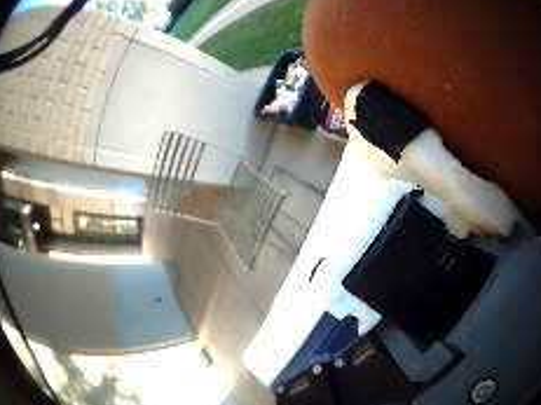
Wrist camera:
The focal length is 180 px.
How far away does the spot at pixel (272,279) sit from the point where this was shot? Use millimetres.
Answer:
1375 mm
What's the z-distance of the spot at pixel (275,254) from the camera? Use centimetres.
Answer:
137.0 cm
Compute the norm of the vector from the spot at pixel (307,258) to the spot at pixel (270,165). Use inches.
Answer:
49.7 in
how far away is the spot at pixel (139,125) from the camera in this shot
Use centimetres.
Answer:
81.7 cm
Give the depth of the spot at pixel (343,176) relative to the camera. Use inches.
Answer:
8.7 in
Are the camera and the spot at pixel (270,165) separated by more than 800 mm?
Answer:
yes
